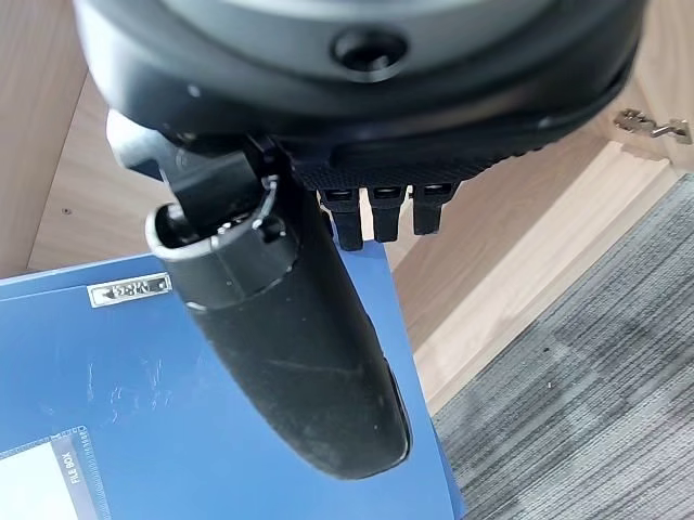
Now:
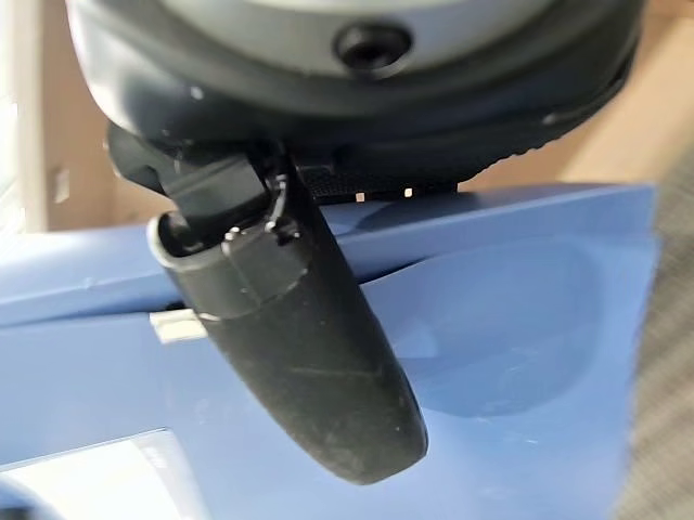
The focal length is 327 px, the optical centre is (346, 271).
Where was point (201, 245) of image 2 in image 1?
on the gripper
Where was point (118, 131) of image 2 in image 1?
on the gripper
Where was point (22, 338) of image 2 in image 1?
out of view
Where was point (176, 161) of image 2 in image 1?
on the gripper
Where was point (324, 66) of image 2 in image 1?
moved
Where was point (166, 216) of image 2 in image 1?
on the gripper
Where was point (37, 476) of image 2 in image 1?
out of view
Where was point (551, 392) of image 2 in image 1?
hidden
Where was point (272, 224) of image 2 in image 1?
moved
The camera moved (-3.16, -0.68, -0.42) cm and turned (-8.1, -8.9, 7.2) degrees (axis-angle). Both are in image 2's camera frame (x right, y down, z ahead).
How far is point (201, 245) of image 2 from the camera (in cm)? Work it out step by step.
Same point in image 1: it moves with the camera, so can't triangulate
Estimated depth: about 5.8 cm
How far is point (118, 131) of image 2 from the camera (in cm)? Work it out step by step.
Same point in image 1: it moves with the camera, so can't triangulate
Estimated depth: about 5.8 cm
